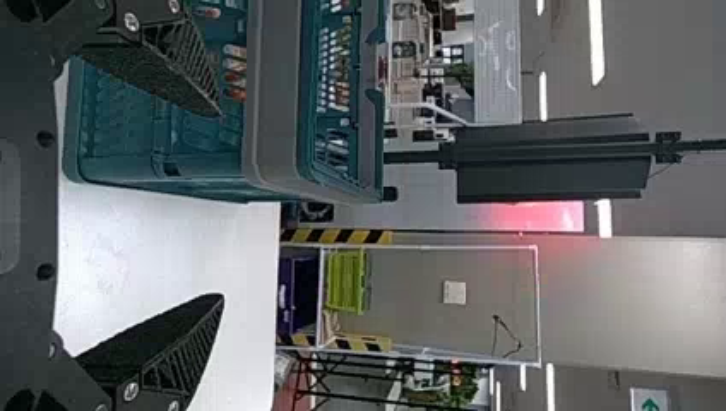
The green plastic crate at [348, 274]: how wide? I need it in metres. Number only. 0.228
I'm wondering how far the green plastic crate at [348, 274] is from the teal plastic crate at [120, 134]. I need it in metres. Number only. 1.683
